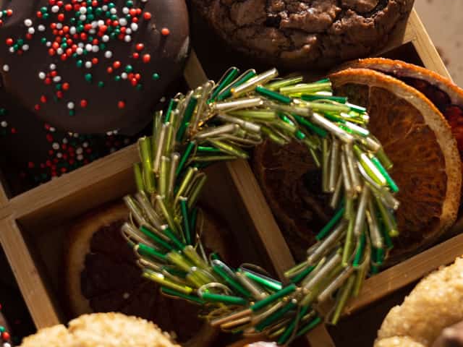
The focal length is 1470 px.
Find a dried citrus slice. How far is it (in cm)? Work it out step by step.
Position in the image: (409, 152)
Opposite edges: (375, 71), (443, 232)
Size in the image = √((443 - 375)² + (232 - 71)²) = 175 px
Actual size ≈ 5.2 cm
Distance = focal length · actual size / size in the image = 1470 · 5.2 / 175 = 43.7 cm
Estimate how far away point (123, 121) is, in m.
0.431
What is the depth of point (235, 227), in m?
0.478
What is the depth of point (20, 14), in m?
0.433
